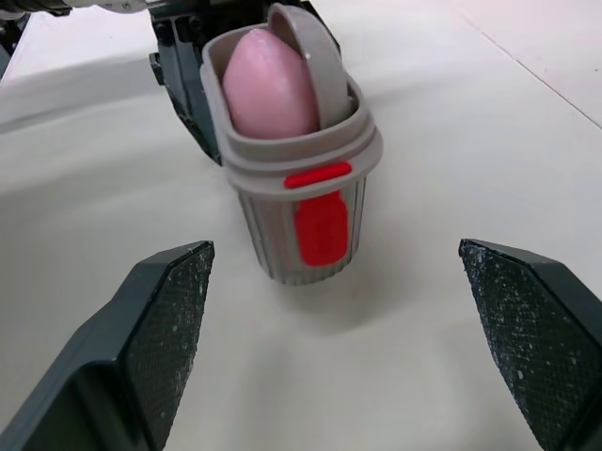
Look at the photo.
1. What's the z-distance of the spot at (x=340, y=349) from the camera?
12.2cm
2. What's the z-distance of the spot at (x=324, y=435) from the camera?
10.4cm
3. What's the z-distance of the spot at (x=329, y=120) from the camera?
10.0cm
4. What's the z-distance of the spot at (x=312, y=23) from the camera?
9.9cm
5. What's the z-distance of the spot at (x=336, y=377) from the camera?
11.5cm
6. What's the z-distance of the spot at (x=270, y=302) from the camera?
13.6cm
